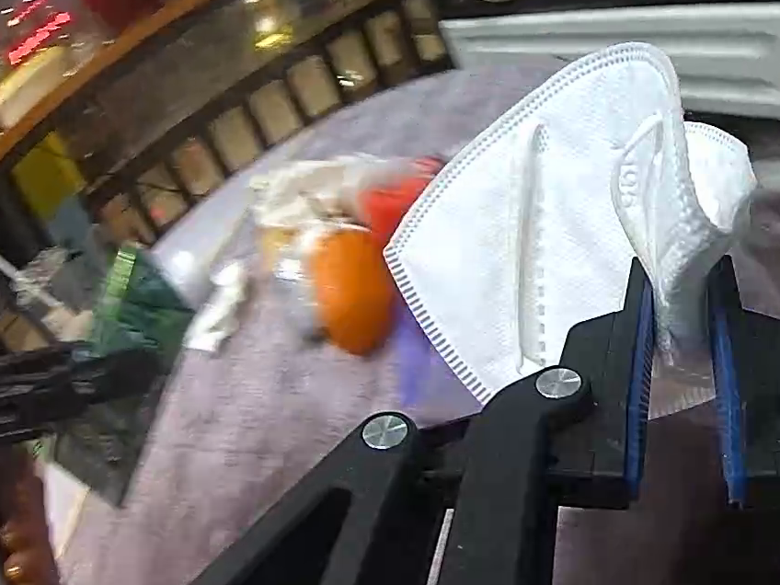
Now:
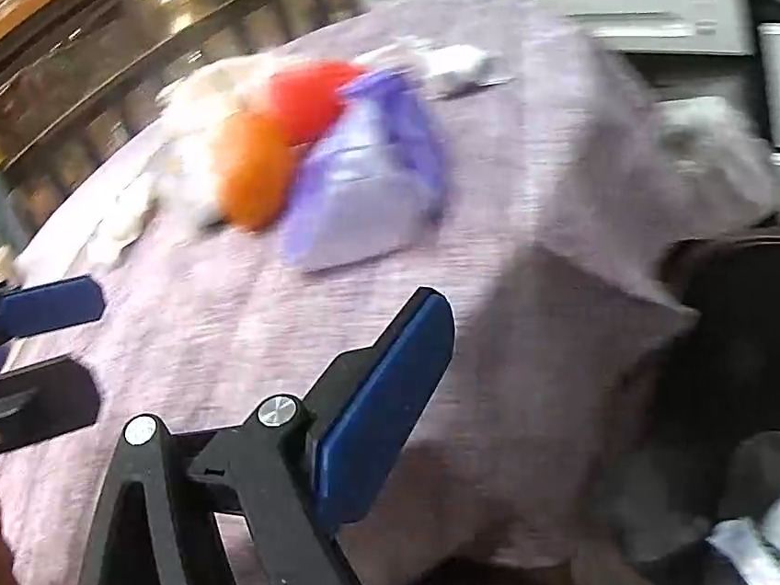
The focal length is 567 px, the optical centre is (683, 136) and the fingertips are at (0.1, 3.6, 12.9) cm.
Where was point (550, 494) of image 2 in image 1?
[640, 568]
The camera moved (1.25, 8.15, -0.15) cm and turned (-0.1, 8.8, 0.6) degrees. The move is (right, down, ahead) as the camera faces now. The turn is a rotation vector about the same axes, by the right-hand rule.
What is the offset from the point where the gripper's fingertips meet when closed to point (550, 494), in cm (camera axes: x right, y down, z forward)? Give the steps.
Match in image 1: (640, 568)
Lens distortion: too large to triangulate
Depth by eye: about 24.6 cm
Right of the camera: about -6.9 cm
Down from the camera: about 18.6 cm
From the fingertips = (right, down, depth) - fingertips = (-6.9, 18.6, 24.6) - (0.1, 3.6, 12.9) = (-7.0, 15.0, 11.7) cm
Between the fingers? no
